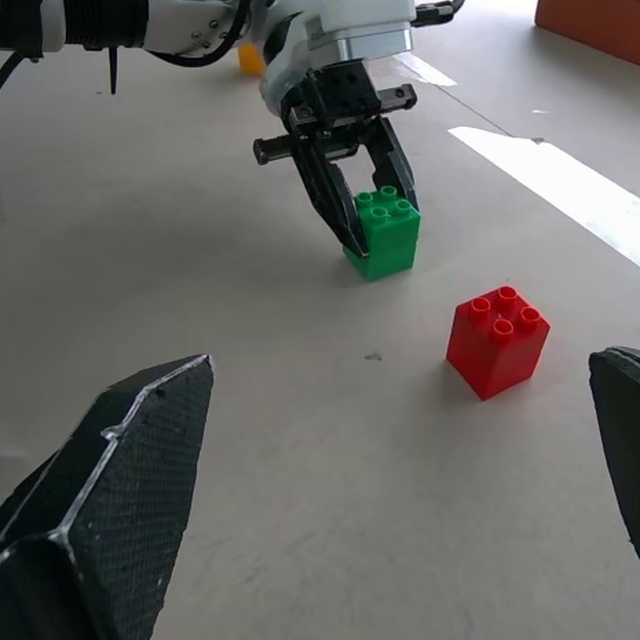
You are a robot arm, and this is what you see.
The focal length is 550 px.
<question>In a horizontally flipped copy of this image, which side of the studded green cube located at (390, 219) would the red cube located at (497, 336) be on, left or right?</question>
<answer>left</answer>
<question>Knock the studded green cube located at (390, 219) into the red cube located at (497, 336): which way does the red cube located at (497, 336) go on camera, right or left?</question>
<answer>right</answer>
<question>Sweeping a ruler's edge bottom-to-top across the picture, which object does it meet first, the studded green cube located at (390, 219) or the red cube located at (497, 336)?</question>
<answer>the red cube</answer>
